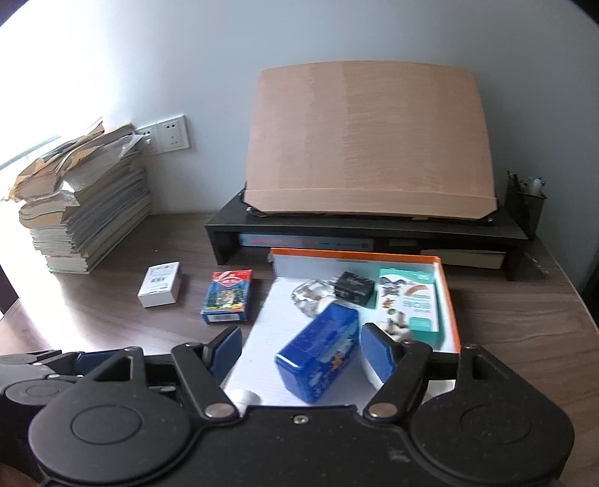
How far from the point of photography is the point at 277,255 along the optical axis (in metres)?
0.390

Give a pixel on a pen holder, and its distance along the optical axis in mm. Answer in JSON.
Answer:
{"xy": [524, 202], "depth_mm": 390}

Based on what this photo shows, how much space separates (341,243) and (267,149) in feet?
0.634

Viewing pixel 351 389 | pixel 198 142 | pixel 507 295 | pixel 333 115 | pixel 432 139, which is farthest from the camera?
pixel 198 142

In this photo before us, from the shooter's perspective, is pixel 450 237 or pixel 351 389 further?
pixel 450 237

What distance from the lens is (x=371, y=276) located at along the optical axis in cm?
36.5

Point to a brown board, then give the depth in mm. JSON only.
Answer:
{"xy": [371, 145], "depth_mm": 380}

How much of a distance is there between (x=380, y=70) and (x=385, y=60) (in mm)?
27

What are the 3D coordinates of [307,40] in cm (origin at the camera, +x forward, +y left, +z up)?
(39.7, -1.0, 41.1)

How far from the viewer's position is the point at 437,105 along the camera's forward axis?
35.0 cm

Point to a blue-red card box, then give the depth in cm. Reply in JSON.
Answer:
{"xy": [227, 296], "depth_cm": 36.2}

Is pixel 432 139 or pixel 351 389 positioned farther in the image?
pixel 432 139

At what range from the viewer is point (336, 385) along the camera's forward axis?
25.6 cm

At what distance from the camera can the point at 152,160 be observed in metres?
0.615

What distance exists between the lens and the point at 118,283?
0.445 m

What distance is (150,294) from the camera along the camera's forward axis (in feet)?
1.218

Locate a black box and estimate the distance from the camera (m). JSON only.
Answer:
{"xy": [356, 287], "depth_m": 0.344}

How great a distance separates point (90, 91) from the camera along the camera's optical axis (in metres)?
0.516

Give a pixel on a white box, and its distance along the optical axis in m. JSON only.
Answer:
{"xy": [160, 283], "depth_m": 0.388}

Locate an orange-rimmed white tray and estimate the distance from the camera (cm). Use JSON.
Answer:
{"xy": [447, 299], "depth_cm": 26.9}

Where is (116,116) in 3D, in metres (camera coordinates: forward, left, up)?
(0.557, 0.501, 0.395)

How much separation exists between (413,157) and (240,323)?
1.099ft

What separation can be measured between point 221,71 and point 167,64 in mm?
151
